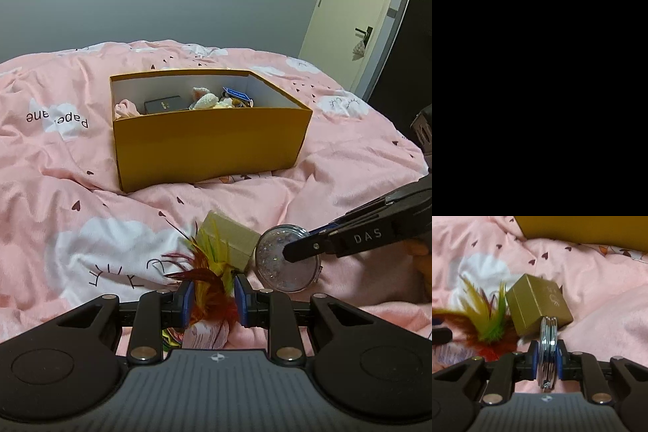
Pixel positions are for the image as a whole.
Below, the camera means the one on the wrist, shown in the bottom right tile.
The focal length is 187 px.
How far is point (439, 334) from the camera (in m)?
0.152
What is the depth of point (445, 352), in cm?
20.0
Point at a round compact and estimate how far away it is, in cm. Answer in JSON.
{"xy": [549, 352], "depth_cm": 12.6}
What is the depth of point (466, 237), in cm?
30.9
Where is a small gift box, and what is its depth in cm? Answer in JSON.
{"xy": [539, 307], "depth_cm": 18.1}
